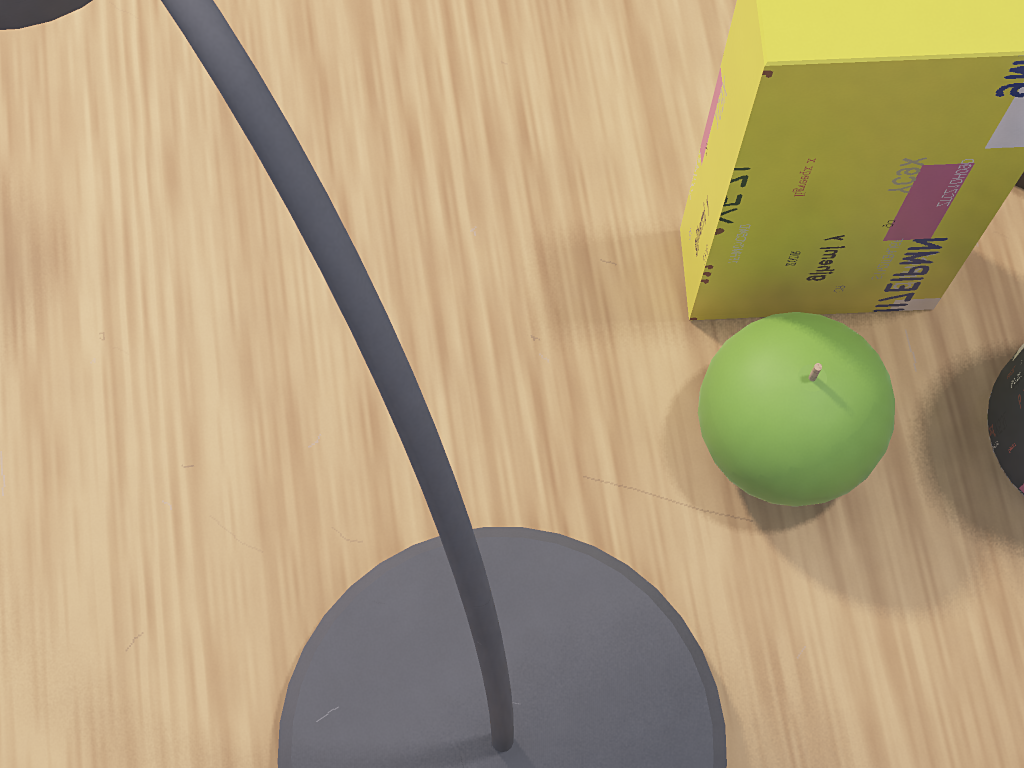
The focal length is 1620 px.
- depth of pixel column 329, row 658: 54 centimetres
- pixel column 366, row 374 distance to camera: 59 centimetres
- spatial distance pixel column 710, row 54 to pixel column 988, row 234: 13 centimetres
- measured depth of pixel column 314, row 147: 63 centimetres
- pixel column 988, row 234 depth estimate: 62 centimetres
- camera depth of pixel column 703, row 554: 57 centimetres
